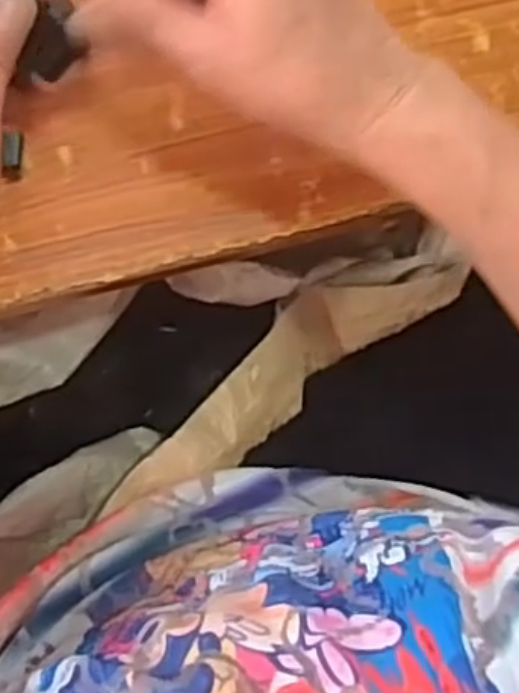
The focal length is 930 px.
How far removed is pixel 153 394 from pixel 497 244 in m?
0.306

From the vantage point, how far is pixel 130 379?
0.614m

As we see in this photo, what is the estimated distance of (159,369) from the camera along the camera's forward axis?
24.45 inches

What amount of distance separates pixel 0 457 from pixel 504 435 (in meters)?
0.319

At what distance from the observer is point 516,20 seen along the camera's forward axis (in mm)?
486

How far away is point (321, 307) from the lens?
56.2 centimetres

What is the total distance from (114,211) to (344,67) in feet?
0.480

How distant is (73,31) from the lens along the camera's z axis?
1.159 feet

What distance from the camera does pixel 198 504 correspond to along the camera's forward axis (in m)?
0.512

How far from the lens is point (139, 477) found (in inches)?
20.63

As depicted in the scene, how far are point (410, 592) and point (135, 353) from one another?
0.341 metres

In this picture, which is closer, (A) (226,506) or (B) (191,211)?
(B) (191,211)

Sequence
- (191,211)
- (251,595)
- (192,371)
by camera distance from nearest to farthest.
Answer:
(251,595)
(191,211)
(192,371)

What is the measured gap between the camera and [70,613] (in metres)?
0.452

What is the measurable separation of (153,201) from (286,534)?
17.1 centimetres

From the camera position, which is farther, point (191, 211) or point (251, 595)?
point (191, 211)

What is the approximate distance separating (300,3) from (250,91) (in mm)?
36

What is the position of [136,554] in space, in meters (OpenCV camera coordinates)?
(-0.062, 0.104, 0.460)

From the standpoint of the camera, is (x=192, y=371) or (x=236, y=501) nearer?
(x=236, y=501)

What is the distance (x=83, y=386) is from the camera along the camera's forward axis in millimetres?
602

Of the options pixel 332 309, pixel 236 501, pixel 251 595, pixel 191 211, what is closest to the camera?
pixel 251 595

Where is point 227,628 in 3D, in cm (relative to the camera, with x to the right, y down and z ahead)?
(-1.1, 9.7, 31.8)

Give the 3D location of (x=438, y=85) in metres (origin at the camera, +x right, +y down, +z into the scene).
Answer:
(0.065, -0.097, 0.355)
